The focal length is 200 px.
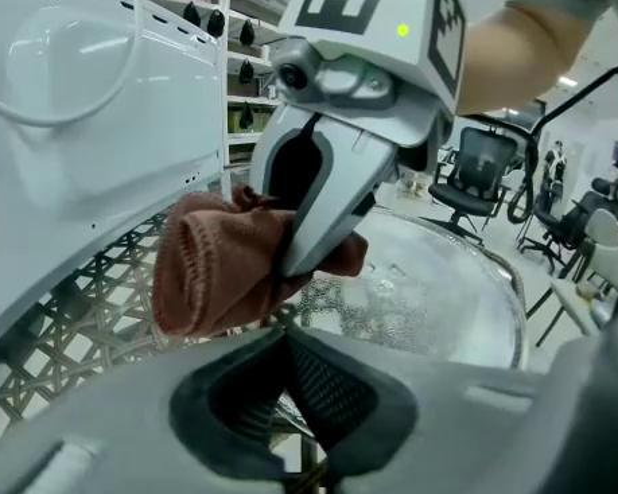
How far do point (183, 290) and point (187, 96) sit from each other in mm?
219

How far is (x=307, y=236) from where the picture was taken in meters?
0.13

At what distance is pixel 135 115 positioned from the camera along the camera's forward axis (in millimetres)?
115

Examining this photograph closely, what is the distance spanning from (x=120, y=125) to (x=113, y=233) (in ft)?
0.34

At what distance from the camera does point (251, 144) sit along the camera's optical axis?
2.44m

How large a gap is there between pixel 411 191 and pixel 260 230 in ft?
10.13

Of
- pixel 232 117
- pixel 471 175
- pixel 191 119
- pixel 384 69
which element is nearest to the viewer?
pixel 384 69

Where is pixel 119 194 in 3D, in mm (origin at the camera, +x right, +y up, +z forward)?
(-172, 46, 136)

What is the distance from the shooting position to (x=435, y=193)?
135.3 centimetres

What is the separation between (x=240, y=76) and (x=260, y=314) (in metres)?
2.23

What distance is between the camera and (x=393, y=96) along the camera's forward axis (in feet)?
0.32

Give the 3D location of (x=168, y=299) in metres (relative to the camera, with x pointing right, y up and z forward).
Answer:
(-0.079, -0.032, 0.100)

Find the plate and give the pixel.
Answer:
(449, 283)

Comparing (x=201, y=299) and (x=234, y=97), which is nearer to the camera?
(x=201, y=299)

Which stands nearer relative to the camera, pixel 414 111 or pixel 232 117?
pixel 414 111

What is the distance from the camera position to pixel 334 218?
4.81 inches

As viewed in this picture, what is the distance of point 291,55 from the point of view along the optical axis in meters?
0.10

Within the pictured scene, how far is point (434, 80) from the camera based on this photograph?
3.18 inches
